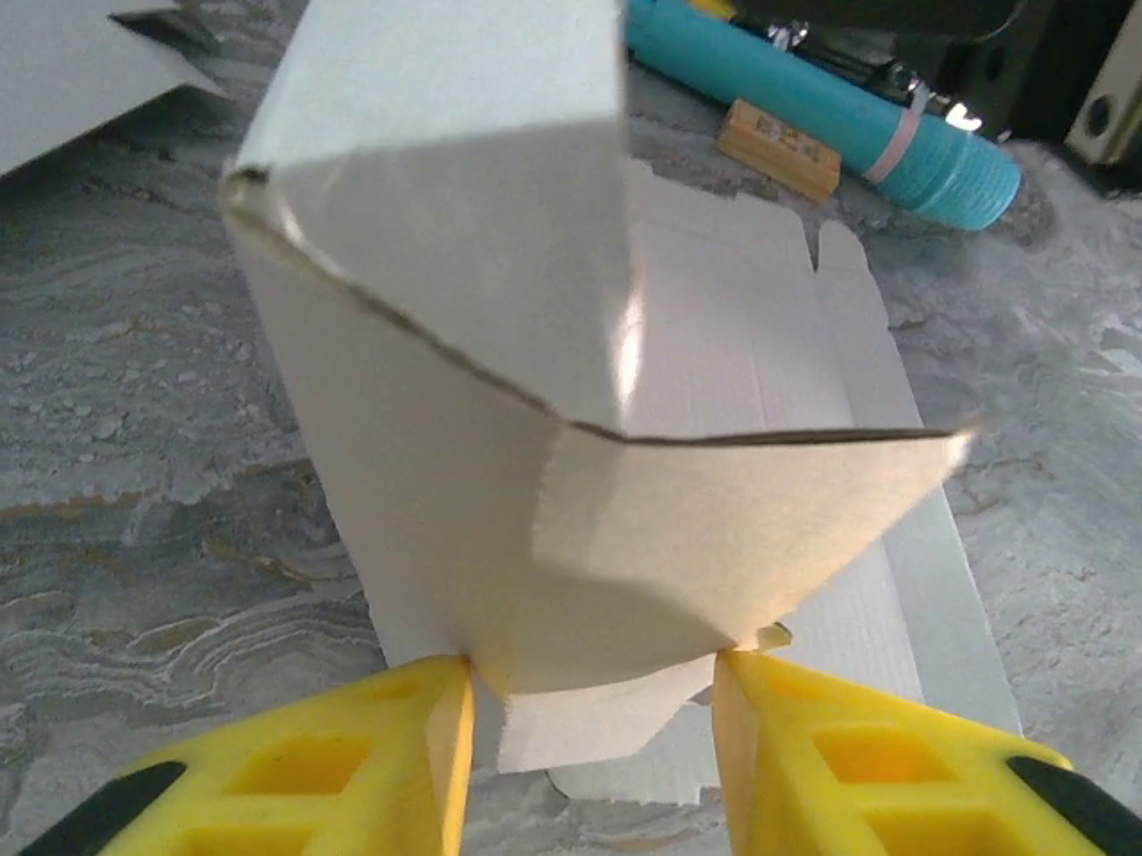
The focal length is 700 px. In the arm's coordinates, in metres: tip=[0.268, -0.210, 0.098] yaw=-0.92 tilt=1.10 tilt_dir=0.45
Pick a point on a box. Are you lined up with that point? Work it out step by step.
Box: at (536, 411)
Where the gripper would land if lowered straight down: (589, 692)
Gap right in the image ≈ -0.022 m
Gap up in the image ≈ 0.007 m
Image right, in the arm's axes = (cos(yaw), sin(yaw)) = (cos(-0.92), sin(-0.92)) = (0.606, -0.796)
Image up, in the arm's axes = (-sin(yaw), cos(yaw)) = (0.796, 0.606)
Move = gap right × image right + gap up × image up = -0.022 × (0.606, -0.796) + 0.007 × (0.796, 0.606) = (-0.008, 0.022) m
Target = tip + move = (0.268, -0.210) + (-0.008, 0.022) = (0.260, -0.188) m
Length of the move = √((-0.008)² + 0.022²) = 0.023 m
Lined up (within 0.02 m)? 0.023 ≥ 0.02, so no
